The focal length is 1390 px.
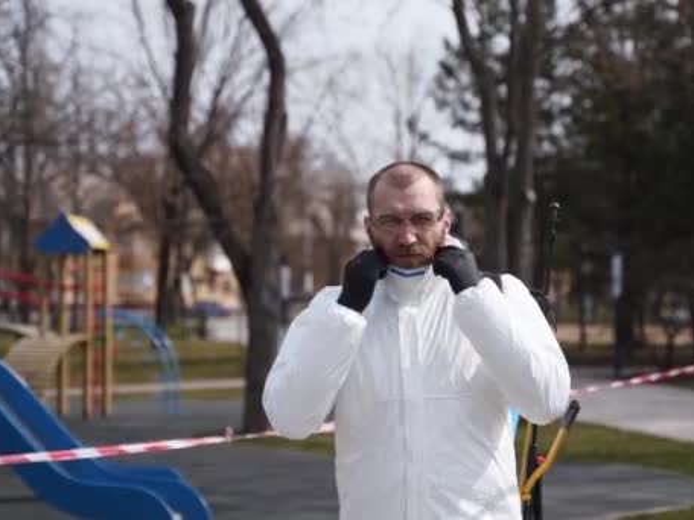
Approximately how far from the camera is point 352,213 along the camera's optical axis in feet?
180

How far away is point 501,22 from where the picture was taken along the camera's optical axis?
1909 centimetres

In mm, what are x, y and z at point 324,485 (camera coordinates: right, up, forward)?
(-185, -1895, 11658)

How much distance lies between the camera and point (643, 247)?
92.3 ft

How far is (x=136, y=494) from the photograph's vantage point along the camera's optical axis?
7.75 meters

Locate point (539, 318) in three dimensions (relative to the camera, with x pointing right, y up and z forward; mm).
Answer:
(440, -134, 3163)

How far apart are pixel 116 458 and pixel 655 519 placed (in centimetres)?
634

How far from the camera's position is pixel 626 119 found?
28.0 m

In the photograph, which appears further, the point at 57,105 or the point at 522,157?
the point at 57,105

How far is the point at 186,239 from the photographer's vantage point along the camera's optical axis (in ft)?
155

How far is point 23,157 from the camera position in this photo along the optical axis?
3484 cm

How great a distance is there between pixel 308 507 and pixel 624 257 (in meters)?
19.7

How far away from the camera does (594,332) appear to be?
162ft

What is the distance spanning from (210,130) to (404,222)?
26.7 metres

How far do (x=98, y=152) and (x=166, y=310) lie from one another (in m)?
9.84

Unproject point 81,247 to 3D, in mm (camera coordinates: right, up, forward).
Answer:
(-3827, 186, 20148)

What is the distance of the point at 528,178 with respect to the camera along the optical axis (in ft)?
49.5

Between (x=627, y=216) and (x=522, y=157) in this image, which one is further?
(x=627, y=216)

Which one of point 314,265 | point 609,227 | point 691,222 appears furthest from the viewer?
point 314,265

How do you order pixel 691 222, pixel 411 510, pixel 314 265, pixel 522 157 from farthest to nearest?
1. pixel 314 265
2. pixel 691 222
3. pixel 522 157
4. pixel 411 510

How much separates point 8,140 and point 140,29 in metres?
3.30

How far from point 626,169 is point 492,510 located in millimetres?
27102

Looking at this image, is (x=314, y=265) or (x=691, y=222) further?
(x=314, y=265)
